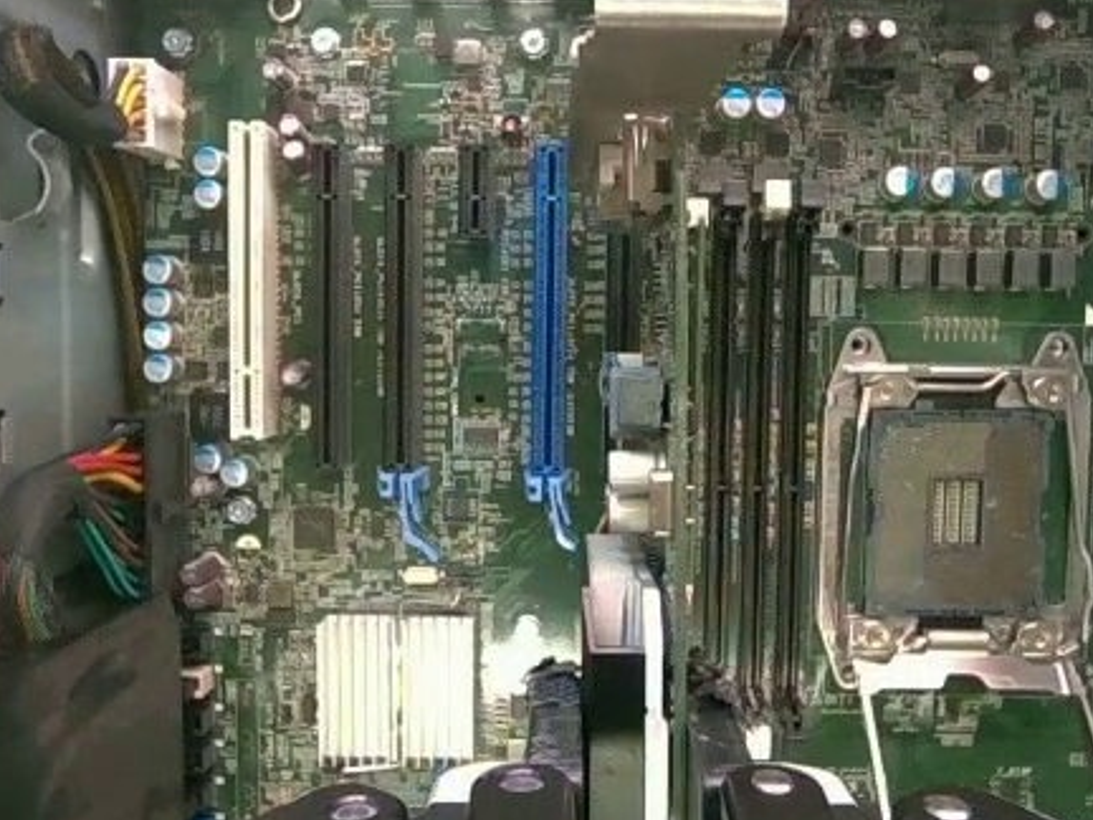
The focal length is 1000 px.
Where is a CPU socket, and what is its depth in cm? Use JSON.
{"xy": [955, 509], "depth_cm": 28.1}
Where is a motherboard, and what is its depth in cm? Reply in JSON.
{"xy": [985, 105], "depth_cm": 27.6}
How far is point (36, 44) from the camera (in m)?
0.221
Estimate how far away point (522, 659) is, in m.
0.286
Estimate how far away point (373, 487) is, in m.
0.284
